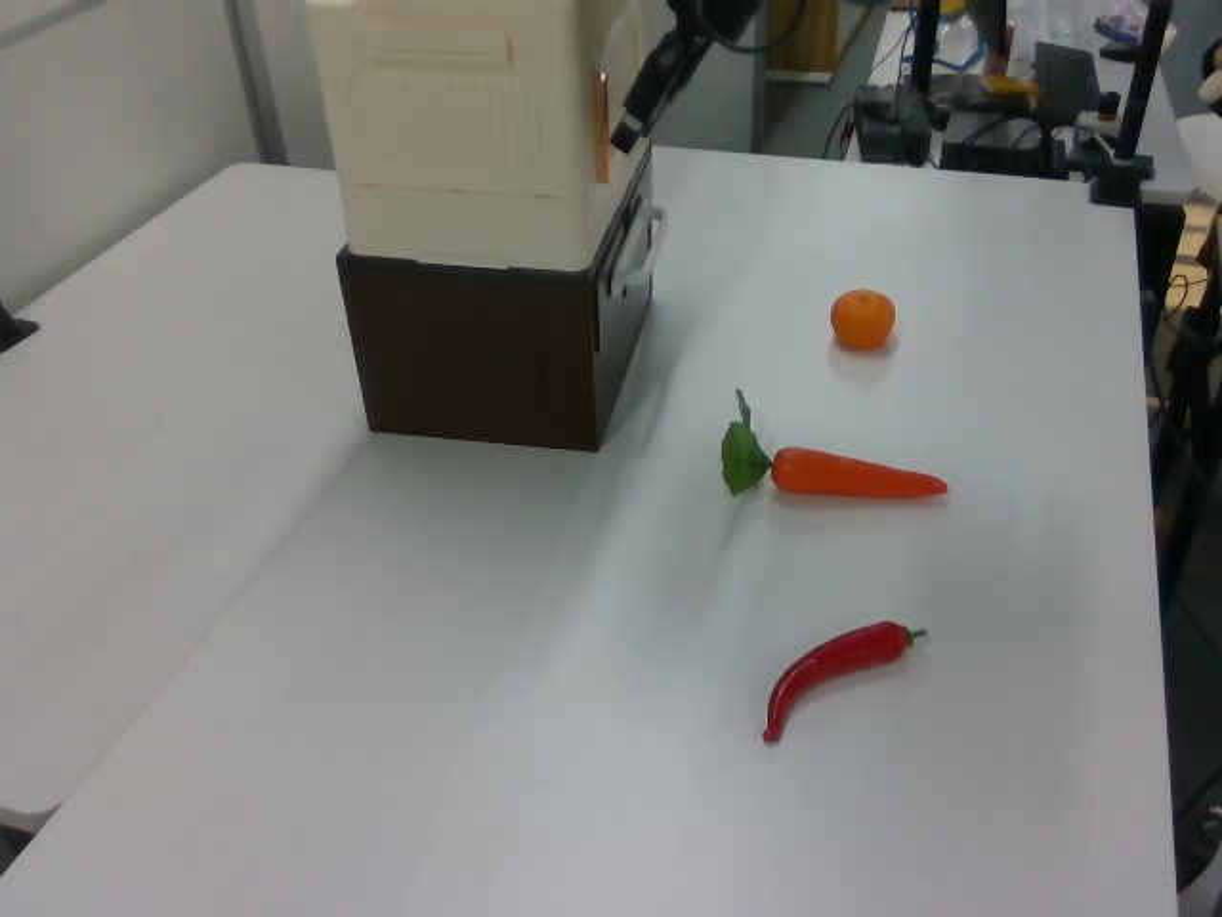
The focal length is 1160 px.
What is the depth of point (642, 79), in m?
0.977
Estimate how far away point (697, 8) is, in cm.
95.8
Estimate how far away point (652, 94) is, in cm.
98.3
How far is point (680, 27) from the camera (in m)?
0.971
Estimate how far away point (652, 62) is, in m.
0.963
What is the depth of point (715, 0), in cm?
95.2
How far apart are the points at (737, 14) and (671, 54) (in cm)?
6.3
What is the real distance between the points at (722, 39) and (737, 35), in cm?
1.7
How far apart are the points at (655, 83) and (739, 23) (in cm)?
8.4
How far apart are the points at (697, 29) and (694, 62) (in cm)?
3.6
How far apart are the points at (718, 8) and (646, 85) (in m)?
0.084
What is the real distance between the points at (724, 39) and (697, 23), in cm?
2.8
